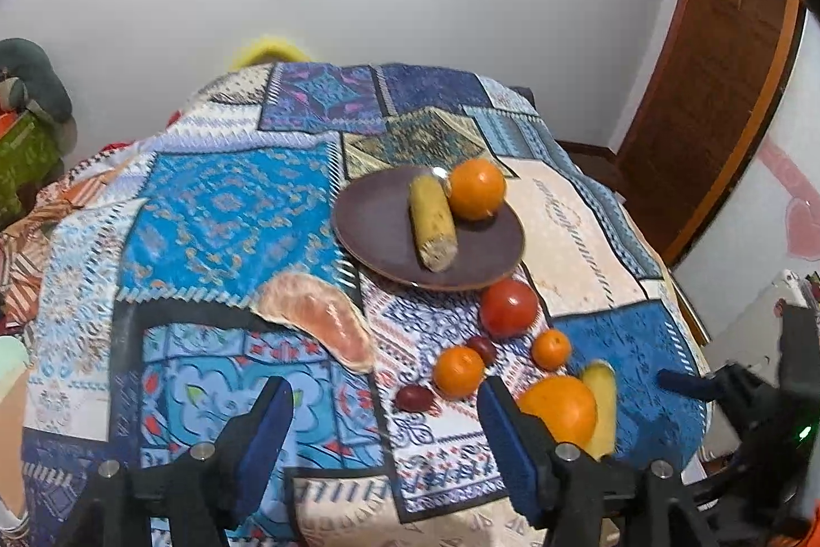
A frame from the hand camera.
How much is the width of the pink pomelo slice at pixel 324,315? Report lengths in inches. Digits only.
1.7

Could you check which is nearer to the camera, the orange at pixel 476,188 or the pink pomelo slice at pixel 324,315?
pink pomelo slice

Tell me how far into the scene the brown plate at pixel 379,233 sits, measured from the camera. Report lengths in inches. Digits only.
13.0

Between the red tomato at pixel 508,307 and the brown plate at pixel 379,233, what's the distance? Report lengths in inches. Digits only.
5.6

